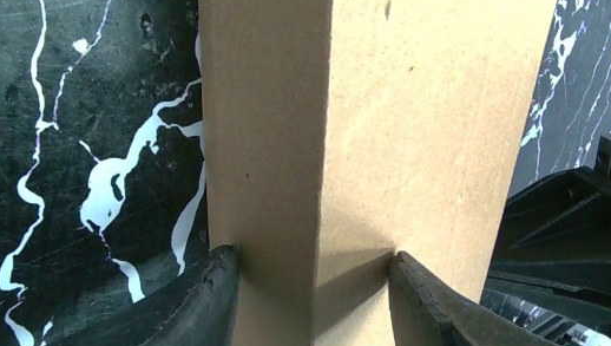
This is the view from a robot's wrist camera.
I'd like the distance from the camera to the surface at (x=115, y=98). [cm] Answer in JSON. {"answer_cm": 12.6}
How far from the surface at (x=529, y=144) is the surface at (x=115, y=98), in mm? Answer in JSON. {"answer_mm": 253}
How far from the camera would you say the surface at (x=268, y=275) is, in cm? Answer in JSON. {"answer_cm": 13.6}
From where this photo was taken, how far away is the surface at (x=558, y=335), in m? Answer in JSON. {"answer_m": 0.525}
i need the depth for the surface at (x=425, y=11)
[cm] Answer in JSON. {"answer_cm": 11.1}
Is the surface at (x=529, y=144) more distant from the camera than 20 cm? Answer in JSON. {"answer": true}
